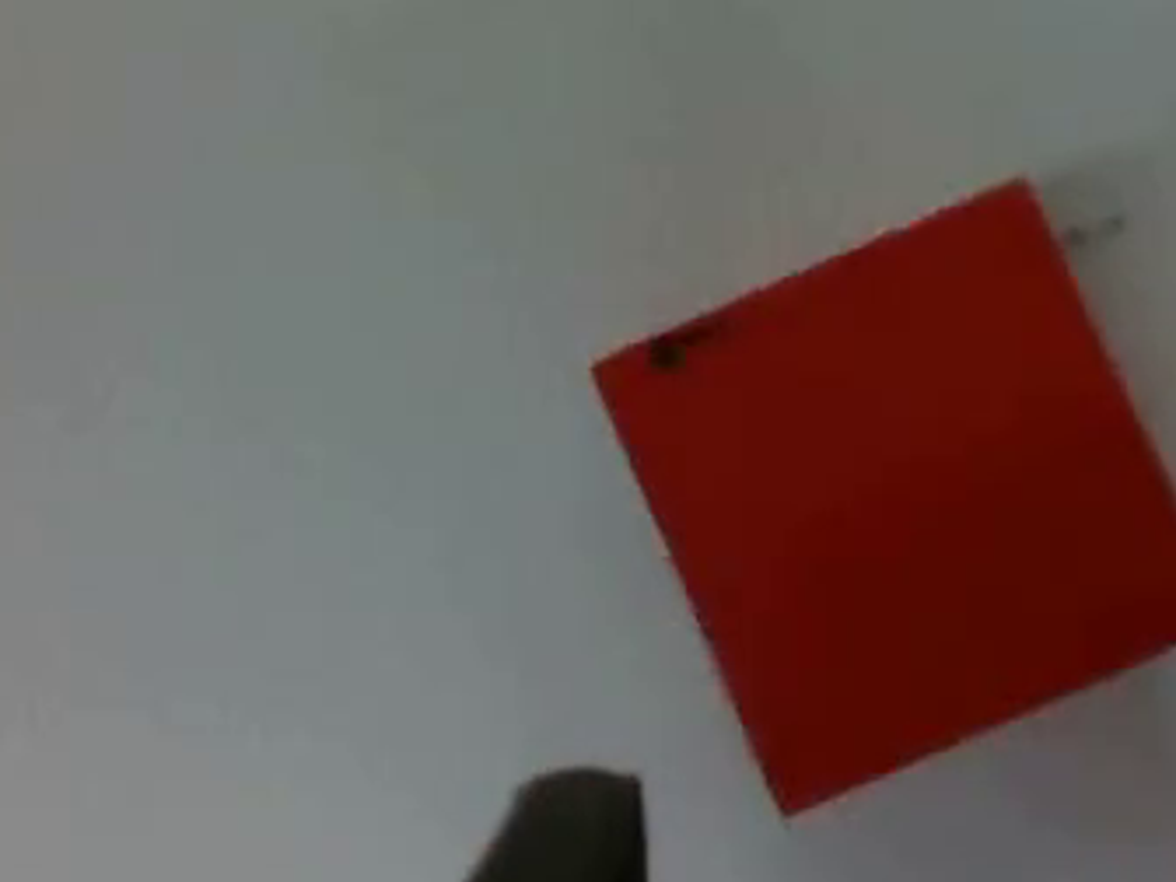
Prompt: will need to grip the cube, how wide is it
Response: 0.050 meters

